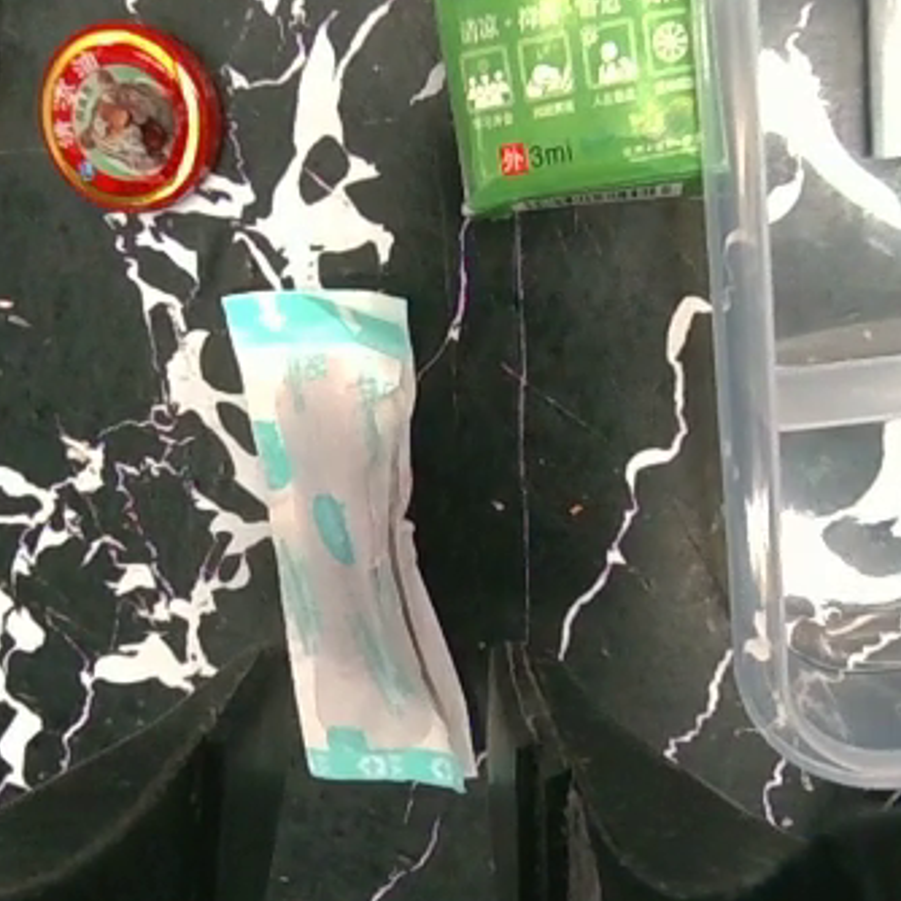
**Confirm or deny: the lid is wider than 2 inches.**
no

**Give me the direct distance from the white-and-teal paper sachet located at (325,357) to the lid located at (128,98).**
2 inches

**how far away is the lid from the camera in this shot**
6 inches

